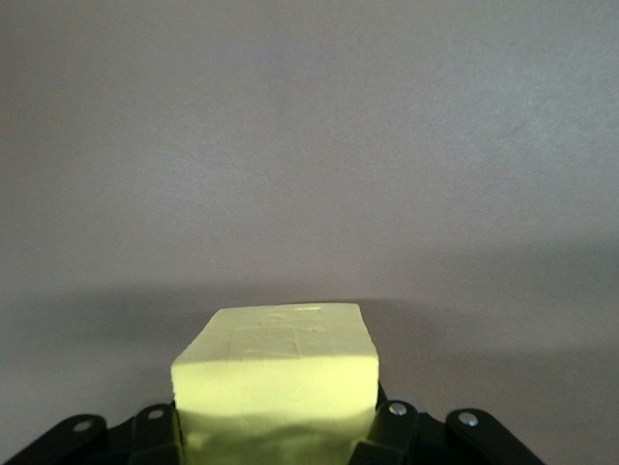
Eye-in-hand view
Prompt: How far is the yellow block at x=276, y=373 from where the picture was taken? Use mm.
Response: Approximately 107 mm.

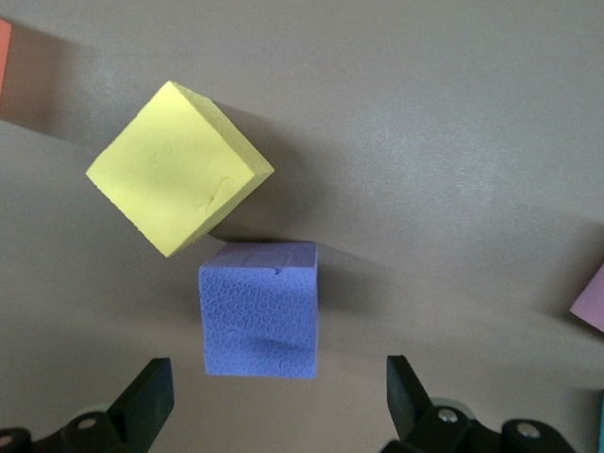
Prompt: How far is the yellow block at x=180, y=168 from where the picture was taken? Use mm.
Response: Approximately 173 mm.

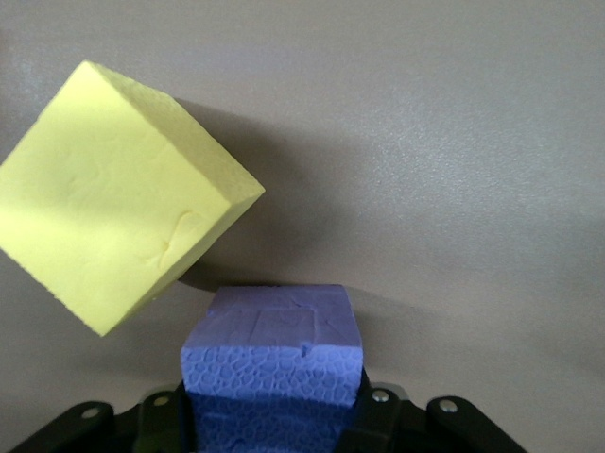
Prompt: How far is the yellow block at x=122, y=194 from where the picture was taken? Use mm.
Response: Approximately 107 mm.

